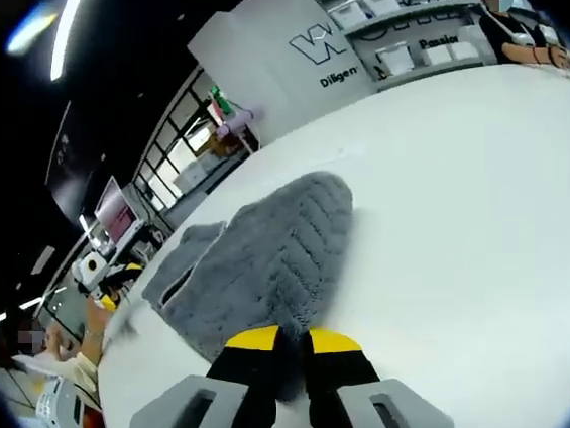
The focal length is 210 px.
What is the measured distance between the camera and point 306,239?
14.5 centimetres

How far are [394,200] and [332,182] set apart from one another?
62 millimetres

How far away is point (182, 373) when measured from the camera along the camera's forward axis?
14.7 centimetres

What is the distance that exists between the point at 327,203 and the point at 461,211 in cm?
10.9

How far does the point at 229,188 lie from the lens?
0.754m

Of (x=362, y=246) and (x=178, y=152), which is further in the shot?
(x=178, y=152)

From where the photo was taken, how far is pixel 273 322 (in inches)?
4.24

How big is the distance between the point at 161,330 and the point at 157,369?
75 mm

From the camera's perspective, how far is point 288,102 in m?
2.442

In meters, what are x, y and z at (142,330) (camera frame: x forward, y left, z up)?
(0.272, 0.253, -0.199)

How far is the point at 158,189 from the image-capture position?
541.6 cm

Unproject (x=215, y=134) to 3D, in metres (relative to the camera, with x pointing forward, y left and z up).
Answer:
(2.703, 0.956, 1.106)

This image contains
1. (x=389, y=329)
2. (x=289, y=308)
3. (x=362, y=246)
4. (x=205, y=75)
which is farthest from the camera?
(x=205, y=75)

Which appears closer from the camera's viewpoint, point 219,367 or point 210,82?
point 219,367

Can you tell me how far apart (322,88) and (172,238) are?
2364 millimetres

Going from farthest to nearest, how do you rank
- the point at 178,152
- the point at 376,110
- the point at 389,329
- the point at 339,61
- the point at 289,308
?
1. the point at 178,152
2. the point at 339,61
3. the point at 376,110
4. the point at 289,308
5. the point at 389,329

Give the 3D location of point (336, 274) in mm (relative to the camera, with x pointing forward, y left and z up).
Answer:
(147, -37, -43)

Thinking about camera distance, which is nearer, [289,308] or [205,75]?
[289,308]

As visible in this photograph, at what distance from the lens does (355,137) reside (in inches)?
15.60

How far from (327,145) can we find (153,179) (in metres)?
6.241

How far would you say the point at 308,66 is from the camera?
2.094 m

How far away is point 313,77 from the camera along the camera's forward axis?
217.2 cm

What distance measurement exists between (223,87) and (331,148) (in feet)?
9.016
